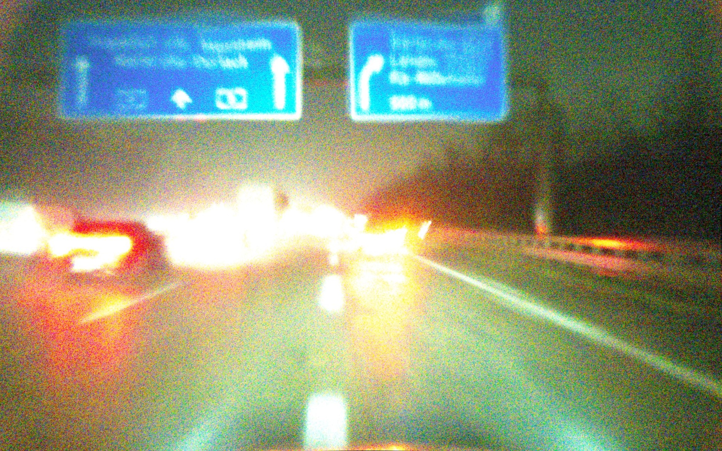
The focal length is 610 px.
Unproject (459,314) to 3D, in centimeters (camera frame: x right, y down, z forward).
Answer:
(157, 150, 1032)

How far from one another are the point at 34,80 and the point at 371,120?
41.2 feet

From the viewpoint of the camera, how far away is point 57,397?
530 centimetres

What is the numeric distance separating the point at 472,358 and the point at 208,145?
1854cm

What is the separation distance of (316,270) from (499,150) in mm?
8508

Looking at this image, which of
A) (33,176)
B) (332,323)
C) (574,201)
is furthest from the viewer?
(574,201)

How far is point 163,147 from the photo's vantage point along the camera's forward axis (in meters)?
23.5

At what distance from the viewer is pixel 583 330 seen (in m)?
9.17

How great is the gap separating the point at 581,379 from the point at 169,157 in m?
20.2

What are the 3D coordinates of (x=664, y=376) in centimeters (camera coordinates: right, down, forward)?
(317, 157, 646)

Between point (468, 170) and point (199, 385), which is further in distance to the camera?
point (468, 170)

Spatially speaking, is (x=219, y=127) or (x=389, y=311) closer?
(x=389, y=311)

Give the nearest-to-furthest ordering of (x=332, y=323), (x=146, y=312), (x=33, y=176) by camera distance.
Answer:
(x=332, y=323) < (x=146, y=312) < (x=33, y=176)

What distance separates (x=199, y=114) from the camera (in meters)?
23.2

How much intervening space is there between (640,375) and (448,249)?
58.4 ft

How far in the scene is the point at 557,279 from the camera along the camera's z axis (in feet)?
62.0

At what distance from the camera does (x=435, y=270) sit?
24.0 m

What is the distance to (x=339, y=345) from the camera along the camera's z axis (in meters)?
7.76

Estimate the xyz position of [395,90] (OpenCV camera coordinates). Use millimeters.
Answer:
(1091, -4870, 23647)

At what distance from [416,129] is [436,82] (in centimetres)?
190

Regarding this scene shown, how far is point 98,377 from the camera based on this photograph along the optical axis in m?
5.92

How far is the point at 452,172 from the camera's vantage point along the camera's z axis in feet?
78.9

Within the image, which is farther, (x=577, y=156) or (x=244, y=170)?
(x=577, y=156)
